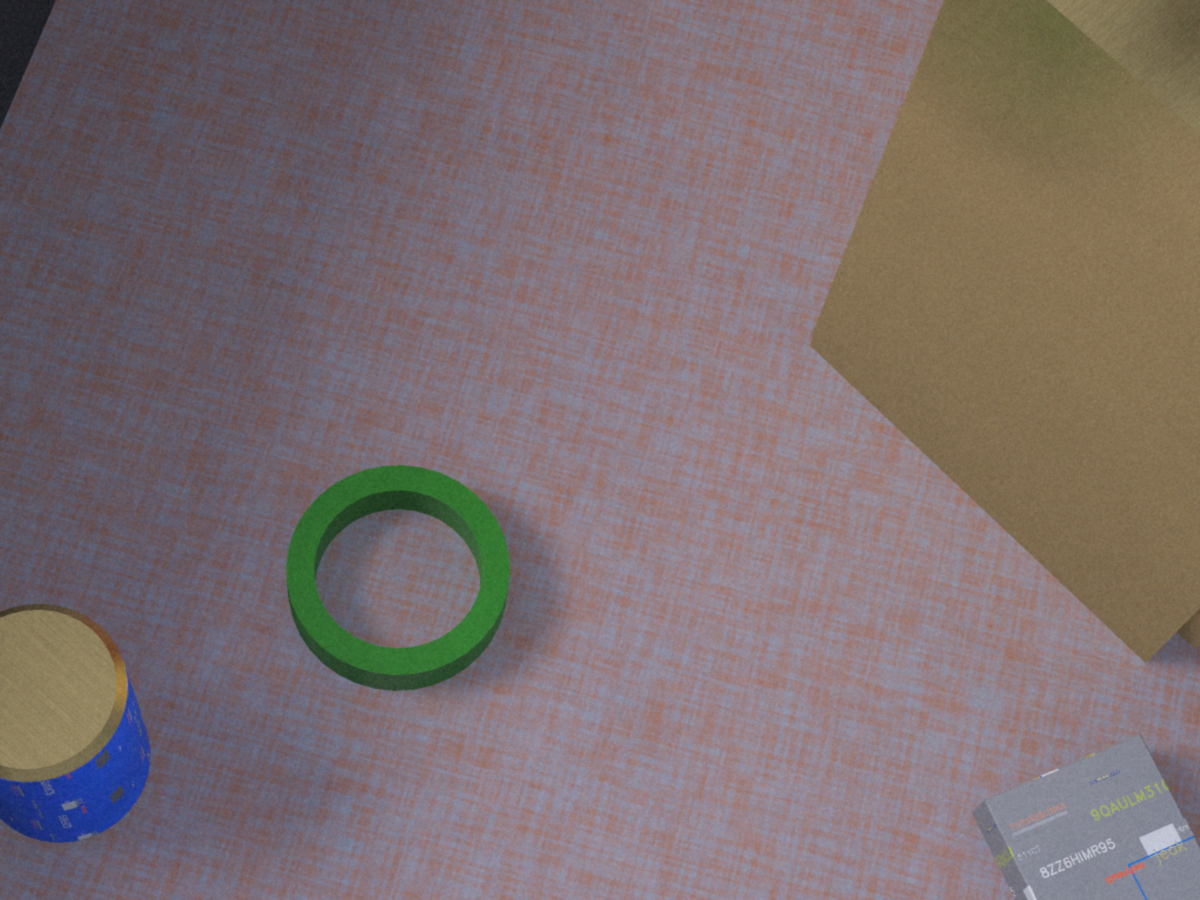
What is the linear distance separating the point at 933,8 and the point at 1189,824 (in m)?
0.447

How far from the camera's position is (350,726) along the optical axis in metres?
1.031

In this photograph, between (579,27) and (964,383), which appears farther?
(579,27)

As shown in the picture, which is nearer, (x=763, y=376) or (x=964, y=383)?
(x=964, y=383)

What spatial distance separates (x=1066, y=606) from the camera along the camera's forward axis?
3.558 ft

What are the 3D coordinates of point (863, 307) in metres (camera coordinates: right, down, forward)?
(0.122, -0.066, 1.060)

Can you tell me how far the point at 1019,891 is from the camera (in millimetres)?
1016

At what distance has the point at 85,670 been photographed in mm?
917

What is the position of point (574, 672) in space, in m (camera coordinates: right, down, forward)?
(-0.012, 0.102, 1.050)

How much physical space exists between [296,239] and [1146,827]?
488 mm

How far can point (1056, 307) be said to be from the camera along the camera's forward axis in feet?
3.069

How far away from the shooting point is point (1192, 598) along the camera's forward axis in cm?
100.5

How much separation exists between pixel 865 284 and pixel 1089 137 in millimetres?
213

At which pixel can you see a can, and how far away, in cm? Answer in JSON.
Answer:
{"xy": [66, 726], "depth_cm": 90.7}

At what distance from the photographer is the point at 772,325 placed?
3.706 feet

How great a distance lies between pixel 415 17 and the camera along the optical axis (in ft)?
3.876

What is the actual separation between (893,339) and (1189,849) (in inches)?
10.39

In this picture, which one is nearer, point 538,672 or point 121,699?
point 121,699
